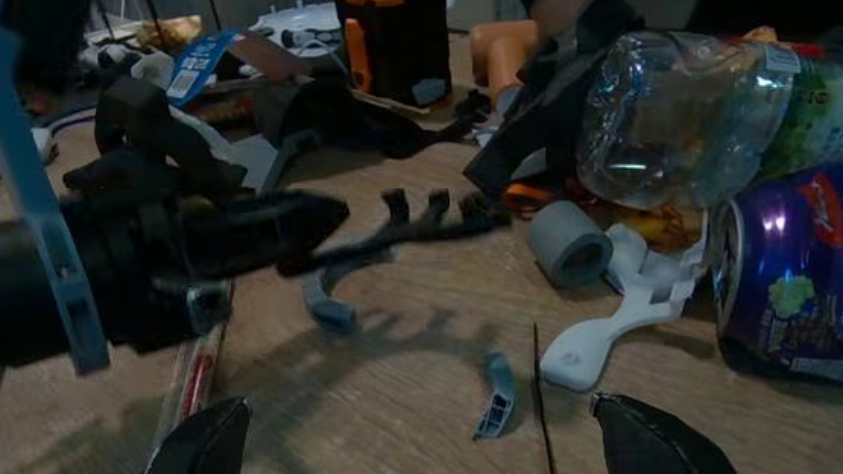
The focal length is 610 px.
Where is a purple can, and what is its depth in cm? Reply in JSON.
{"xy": [789, 234], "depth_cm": 20.9}
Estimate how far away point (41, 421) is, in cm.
28.4
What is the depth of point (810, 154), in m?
0.229
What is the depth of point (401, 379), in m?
0.266
